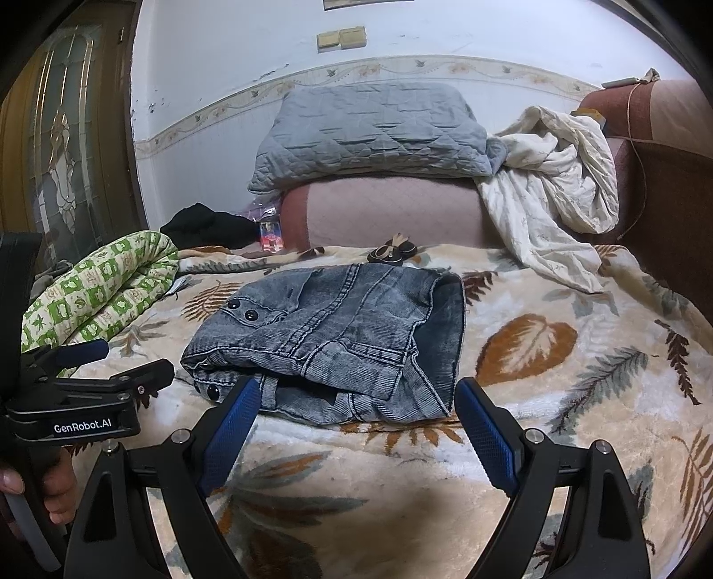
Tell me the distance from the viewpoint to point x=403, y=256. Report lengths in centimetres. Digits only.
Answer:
51.0
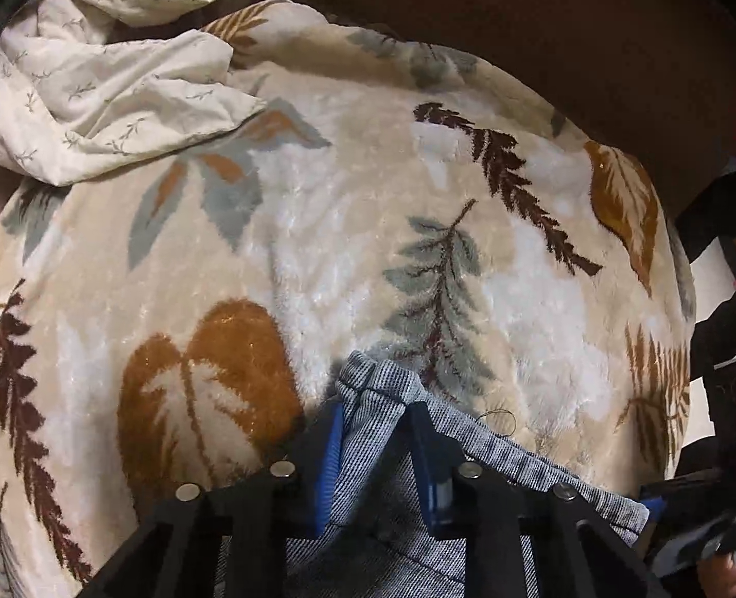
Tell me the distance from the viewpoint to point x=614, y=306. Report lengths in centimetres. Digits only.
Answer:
18.0
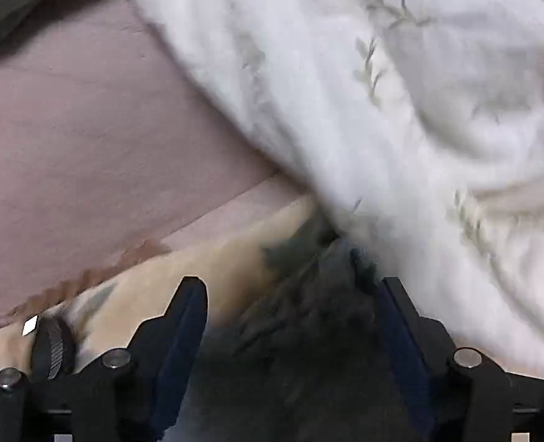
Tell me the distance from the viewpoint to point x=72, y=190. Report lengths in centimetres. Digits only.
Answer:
22.5
